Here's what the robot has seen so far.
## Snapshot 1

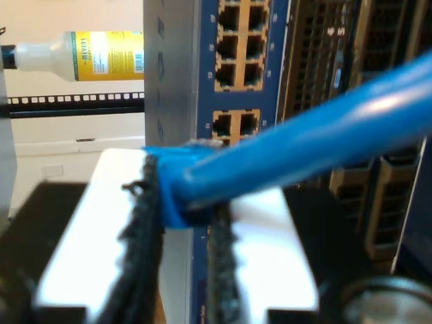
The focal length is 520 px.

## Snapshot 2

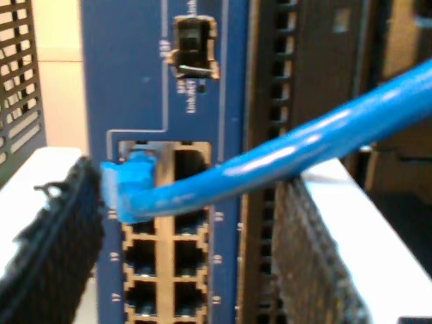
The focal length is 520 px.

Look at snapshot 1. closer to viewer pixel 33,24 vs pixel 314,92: pixel 314,92
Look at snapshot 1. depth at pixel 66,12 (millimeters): 3456
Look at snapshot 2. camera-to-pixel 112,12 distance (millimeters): 140
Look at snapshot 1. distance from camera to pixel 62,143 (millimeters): 3783
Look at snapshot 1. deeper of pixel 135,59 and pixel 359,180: pixel 135,59
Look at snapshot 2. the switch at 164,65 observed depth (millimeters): 144
